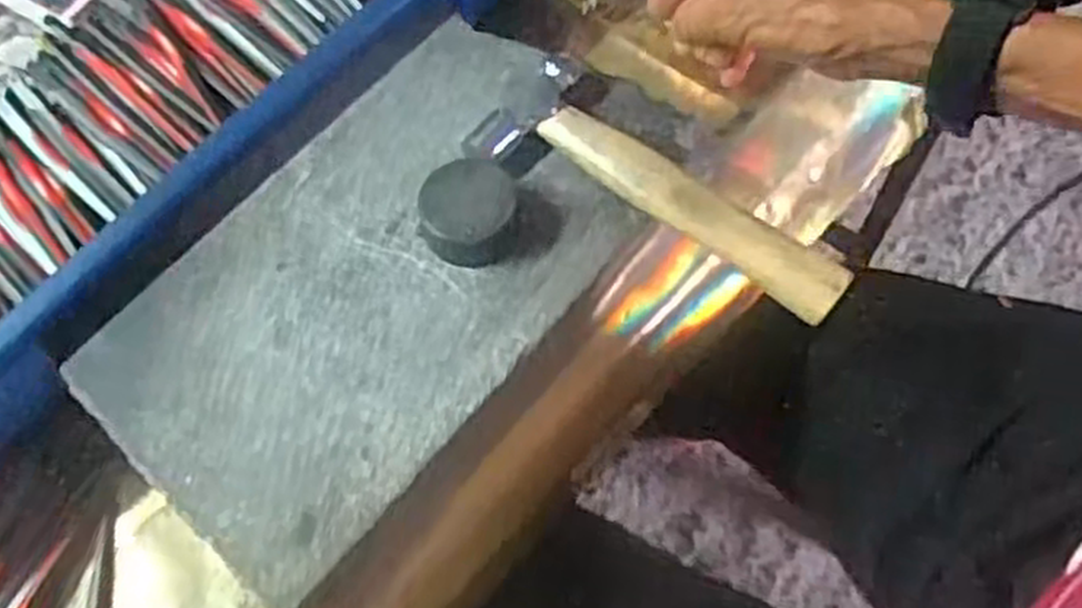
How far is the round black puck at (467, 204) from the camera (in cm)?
37.8
